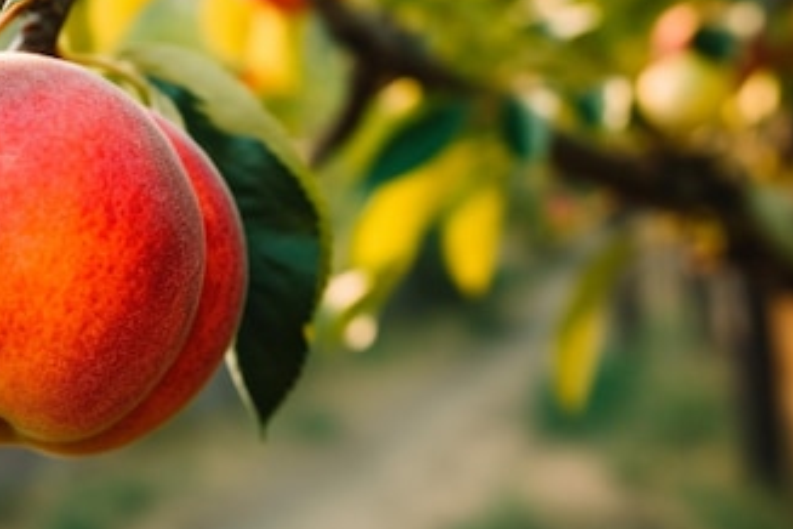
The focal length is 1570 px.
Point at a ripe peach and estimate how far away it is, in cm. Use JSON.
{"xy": [8, 253], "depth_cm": 27.0}
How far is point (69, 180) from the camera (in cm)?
27.1
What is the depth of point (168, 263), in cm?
27.7
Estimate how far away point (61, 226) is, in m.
0.271
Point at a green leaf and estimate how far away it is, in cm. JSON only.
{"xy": [263, 217], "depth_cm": 32.9}
